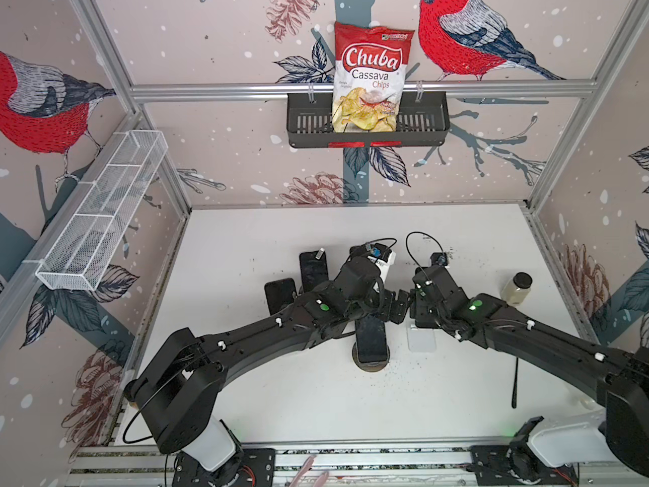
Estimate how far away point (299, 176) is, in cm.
119.6
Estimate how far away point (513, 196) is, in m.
1.255
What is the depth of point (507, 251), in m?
1.116
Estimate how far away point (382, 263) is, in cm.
72.7
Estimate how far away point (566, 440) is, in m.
0.562
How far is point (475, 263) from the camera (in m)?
1.082
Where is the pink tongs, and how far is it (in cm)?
(302, 474), 74.2 cm
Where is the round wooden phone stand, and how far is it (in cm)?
(371, 367), 87.6 cm
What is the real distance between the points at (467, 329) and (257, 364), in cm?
33.7
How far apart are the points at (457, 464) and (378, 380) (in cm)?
22.8
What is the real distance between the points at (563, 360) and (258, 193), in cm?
99.6
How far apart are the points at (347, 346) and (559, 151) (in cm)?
84.8
